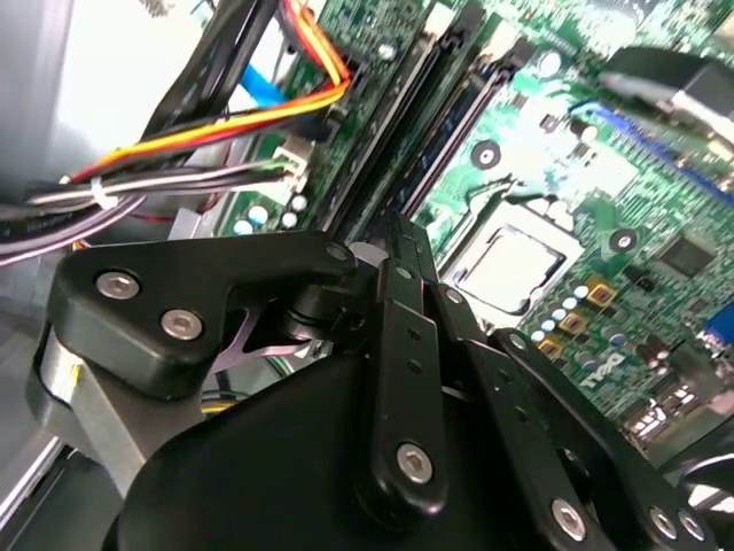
The z-distance from the camera to pixel (498, 377) is 93 mm.
The distance from the camera to pixel (68, 92) is 189 mm.
The estimated depth of pixel (509, 279) from the camera is 205 mm.
In camera coordinates, pixel (57, 375) has a depth of 74 mm.
Relative to the camera, pixel (367, 198) sits at a depth of 188 mm.
